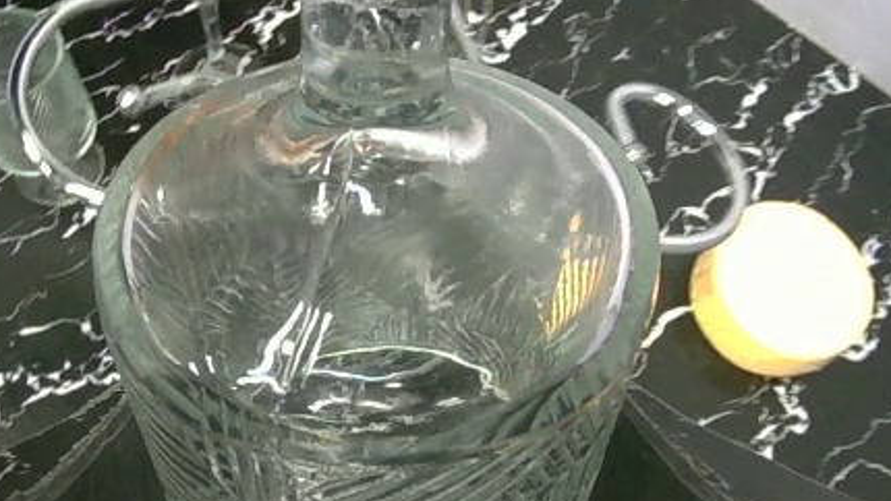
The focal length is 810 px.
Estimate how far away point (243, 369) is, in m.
0.083
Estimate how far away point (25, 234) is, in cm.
51.7
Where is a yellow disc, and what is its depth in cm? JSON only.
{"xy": [784, 290], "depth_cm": 49.5}
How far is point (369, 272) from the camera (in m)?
0.085
